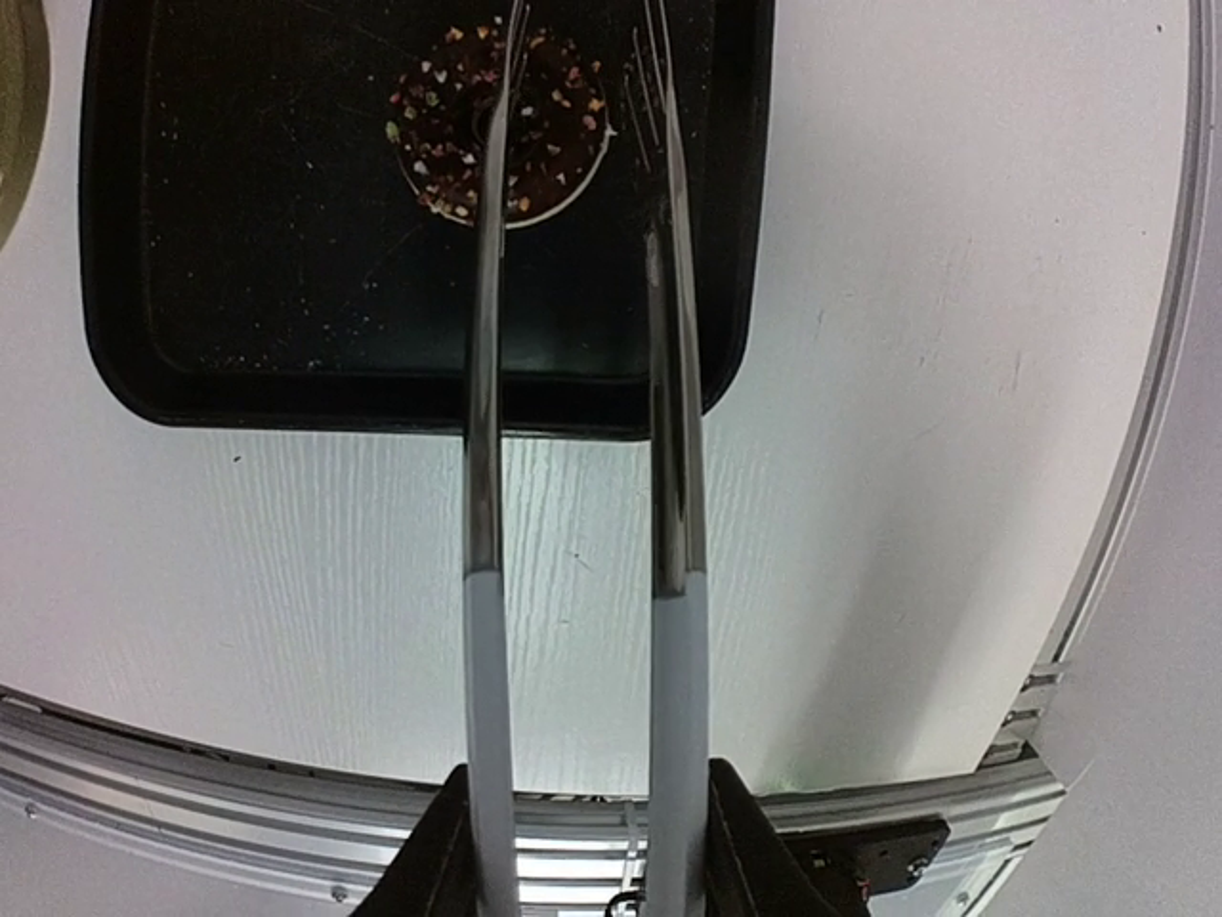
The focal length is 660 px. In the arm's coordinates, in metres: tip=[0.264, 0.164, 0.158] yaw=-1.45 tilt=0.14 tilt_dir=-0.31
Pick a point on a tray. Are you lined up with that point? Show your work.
Tray: pixel (270, 281)
Going straight down, the gripper lands at: (566, 456)
Error right in the picture: about -0.108 m
Error up in the picture: about 0.073 m
Picture right, in the arm's axes = (cos(yaw), sin(yaw)) = (cos(-1.45), sin(-1.45)) = (0.121, -0.993)
Picture up, in the arm's axes = (-sin(yaw), cos(yaw)) = (0.993, 0.121)
Move = error right * picture right + error up * picture up = -0.108 * (0.121, -0.993) + 0.073 * (0.993, 0.121) = (0.059, 0.116) m
Target = tip + move = (0.264, 0.164) + (0.059, 0.116) = (0.323, 0.280) m
Length of the move = sqrt(0.059^2 + 0.116^2) = 0.130 m
Lined up (within 0.02 m)? 0.130 >= 0.02, so no
